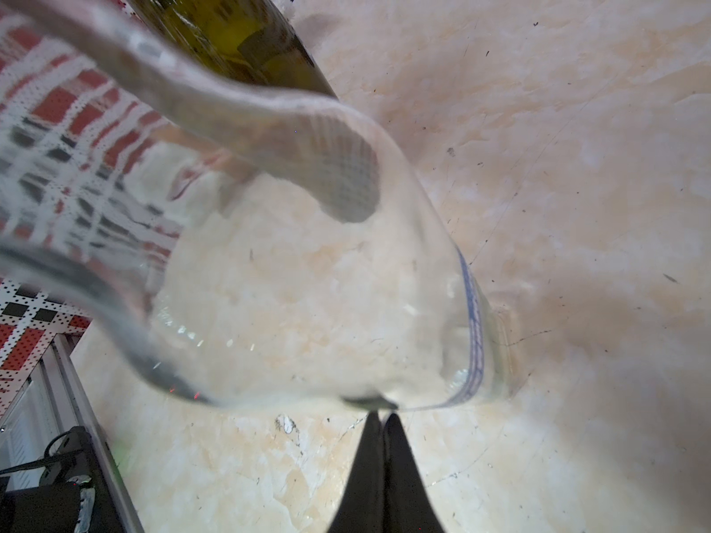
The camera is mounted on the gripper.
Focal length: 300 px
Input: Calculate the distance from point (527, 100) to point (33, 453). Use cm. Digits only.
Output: 72.5
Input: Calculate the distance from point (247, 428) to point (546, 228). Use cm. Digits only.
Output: 30.0
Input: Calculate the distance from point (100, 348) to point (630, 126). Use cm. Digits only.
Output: 66.0
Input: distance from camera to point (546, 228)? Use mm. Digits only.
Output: 212
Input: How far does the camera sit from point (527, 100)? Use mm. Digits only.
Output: 255
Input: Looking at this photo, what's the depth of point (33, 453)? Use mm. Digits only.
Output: 441
